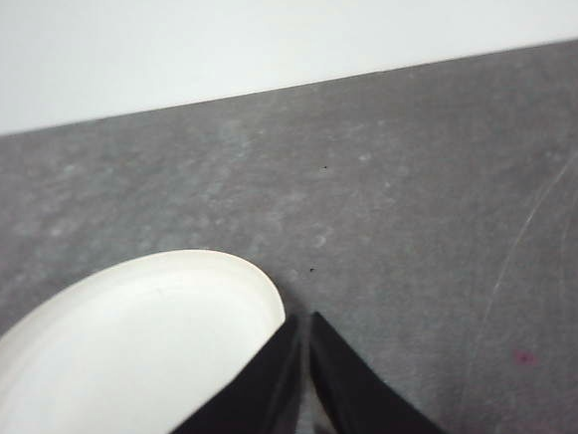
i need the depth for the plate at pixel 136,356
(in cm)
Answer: The range from the camera to the plate at pixel 136,356 is 29.9 centimetres.
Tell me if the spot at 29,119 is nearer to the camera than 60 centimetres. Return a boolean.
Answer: false
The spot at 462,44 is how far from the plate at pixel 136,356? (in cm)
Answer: A straight line from the plate at pixel 136,356 to the spot at 462,44 would be 59.7 centimetres long.
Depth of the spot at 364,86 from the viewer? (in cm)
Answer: Measured from the camera, the spot at 364,86 is 64.3 centimetres away.
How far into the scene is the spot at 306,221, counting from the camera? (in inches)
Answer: In camera coordinates, the spot at 306,221 has a depth of 15.3 inches.
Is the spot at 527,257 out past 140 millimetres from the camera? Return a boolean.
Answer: true
